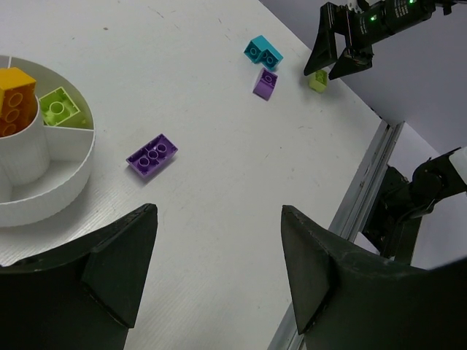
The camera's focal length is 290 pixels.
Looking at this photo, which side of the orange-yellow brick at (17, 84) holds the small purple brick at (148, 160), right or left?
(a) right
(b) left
(a) right
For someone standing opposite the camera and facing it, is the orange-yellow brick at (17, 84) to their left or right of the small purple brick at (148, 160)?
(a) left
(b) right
(b) right
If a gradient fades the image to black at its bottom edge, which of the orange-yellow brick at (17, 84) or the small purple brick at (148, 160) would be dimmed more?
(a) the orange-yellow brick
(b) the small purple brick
(b) the small purple brick
